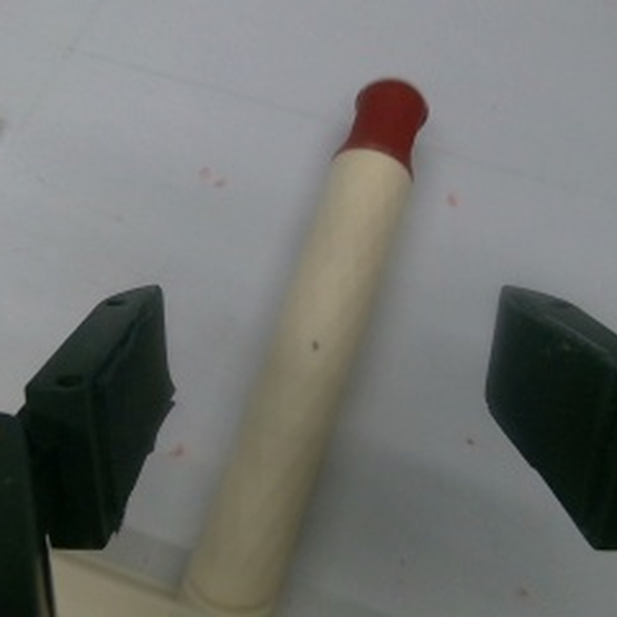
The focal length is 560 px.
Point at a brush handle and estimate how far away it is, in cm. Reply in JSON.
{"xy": [235, 579], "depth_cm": 11.6}
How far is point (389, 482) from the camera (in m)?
0.137
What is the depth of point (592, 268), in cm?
16.0
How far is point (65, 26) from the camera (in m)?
0.187
